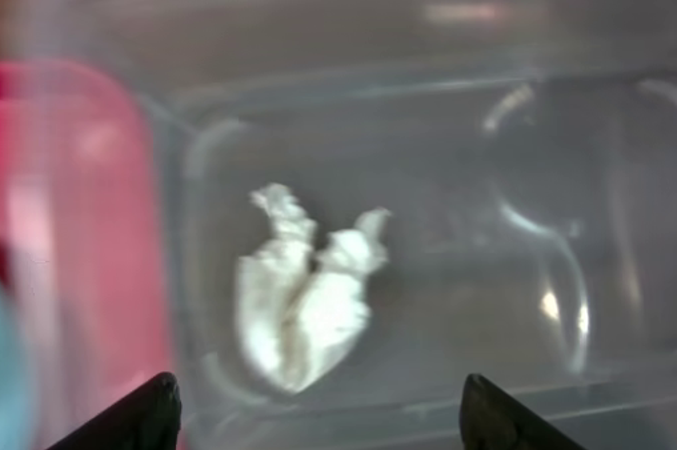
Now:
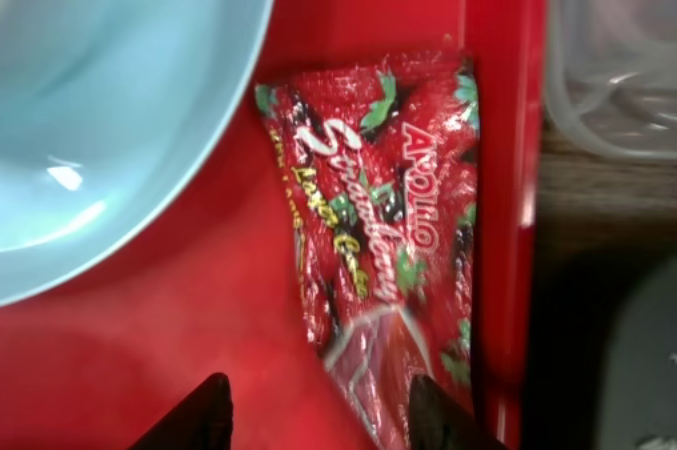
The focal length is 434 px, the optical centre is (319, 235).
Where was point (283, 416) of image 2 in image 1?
out of view
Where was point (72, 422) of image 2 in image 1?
out of view
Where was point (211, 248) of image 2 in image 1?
out of view
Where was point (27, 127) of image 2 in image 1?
out of view
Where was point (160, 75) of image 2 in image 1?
out of view
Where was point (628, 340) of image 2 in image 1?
out of view
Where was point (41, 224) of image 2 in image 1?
out of view
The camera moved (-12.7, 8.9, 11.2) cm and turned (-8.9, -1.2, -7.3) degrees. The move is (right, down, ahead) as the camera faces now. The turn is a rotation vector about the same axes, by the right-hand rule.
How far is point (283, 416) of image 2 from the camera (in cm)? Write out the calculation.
In image 1: out of view, so can't triangulate
Depth ≈ 13.1 cm
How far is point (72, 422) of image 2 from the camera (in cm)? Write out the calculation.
In image 1: out of view, so can't triangulate
Depth ≈ 13.2 cm
